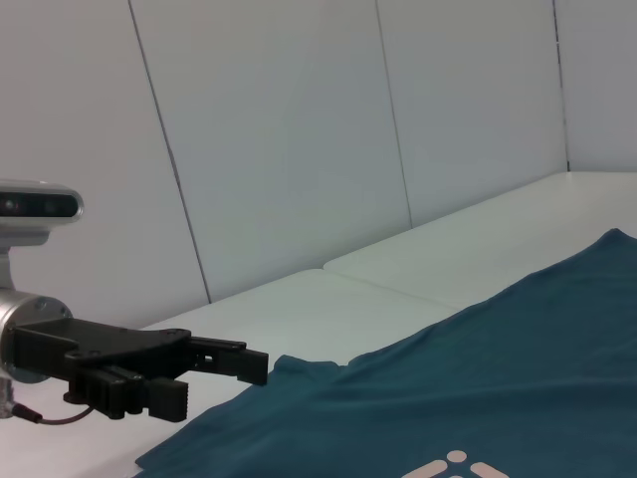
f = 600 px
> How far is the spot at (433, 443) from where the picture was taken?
45.4 cm.
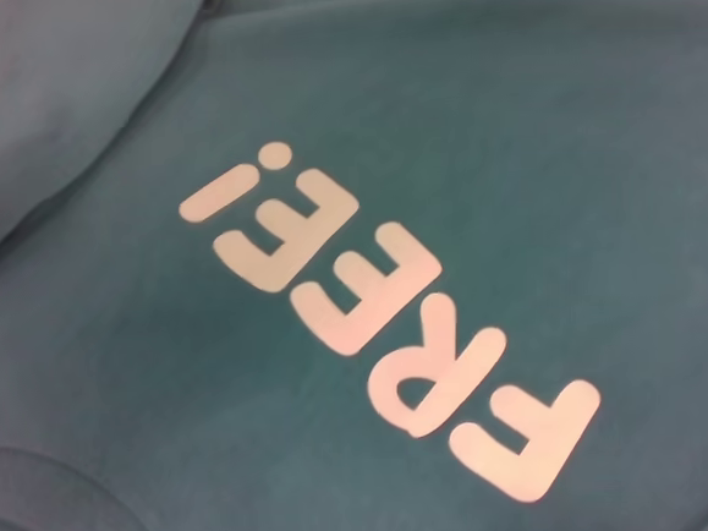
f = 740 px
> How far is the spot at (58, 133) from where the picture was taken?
32.1 cm.
